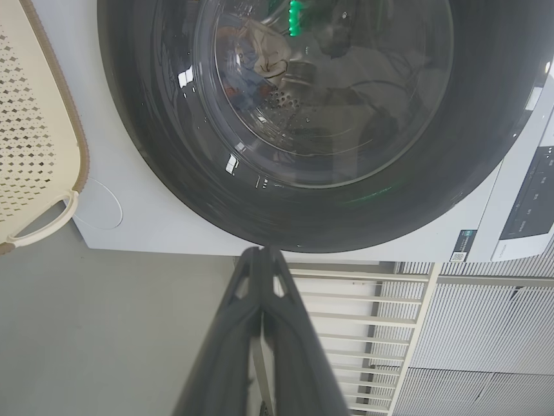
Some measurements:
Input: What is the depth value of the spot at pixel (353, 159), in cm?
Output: 43.1
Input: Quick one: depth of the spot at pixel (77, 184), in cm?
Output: 41.3
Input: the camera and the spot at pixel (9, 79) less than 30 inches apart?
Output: Yes
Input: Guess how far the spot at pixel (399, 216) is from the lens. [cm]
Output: 40.6
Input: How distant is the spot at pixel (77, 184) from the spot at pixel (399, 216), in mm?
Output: 429
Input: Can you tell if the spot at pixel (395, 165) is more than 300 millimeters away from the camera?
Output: Yes
